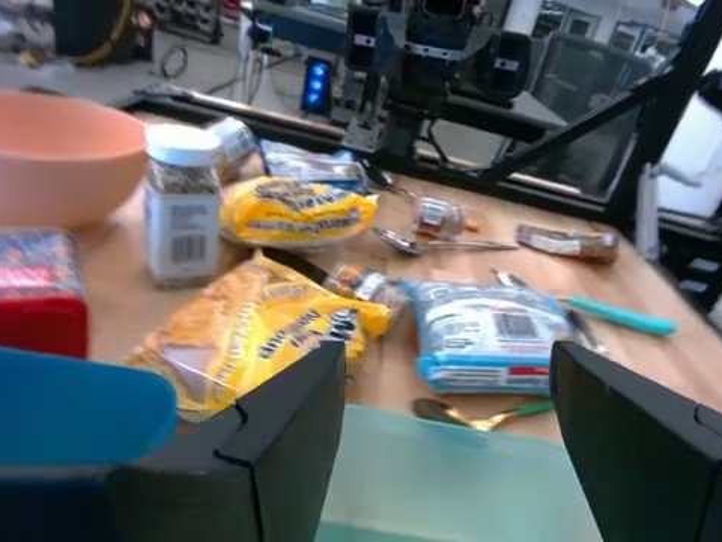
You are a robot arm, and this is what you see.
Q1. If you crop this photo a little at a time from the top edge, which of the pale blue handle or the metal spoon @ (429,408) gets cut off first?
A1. the pale blue handle

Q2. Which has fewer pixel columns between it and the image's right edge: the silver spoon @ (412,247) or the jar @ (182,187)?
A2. the silver spoon

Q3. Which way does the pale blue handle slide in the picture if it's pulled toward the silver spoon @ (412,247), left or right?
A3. left

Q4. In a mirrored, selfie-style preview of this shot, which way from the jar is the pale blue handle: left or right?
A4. left

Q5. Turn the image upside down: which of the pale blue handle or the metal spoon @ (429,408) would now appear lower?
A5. the pale blue handle

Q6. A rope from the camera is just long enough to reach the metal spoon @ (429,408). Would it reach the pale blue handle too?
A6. no

